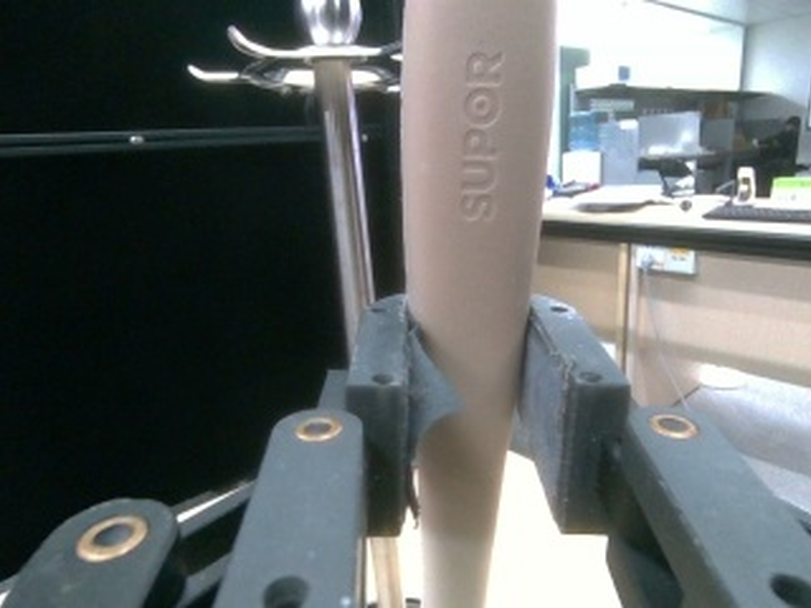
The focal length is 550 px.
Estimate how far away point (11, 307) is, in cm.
117.6
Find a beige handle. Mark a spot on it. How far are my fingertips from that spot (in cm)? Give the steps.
Where the fingertips would meet: at (458, 336), depth ≈ 11.2 cm
Beige handle: at (477, 77), depth ≈ 7.9 cm
Ahead = object depth − fingertip depth = 7.9 − 11.2 = -3.3 cm
Right of the fingertips ≈ 0.0 cm
Down from the fingertips ≈ -3.9 cm
Distance = √(ahead² + right² + down²) = √((-3.3)² + 0.0² + (-3.9)²) = 5.1 cm
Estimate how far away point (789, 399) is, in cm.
197.2
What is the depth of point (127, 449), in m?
1.395
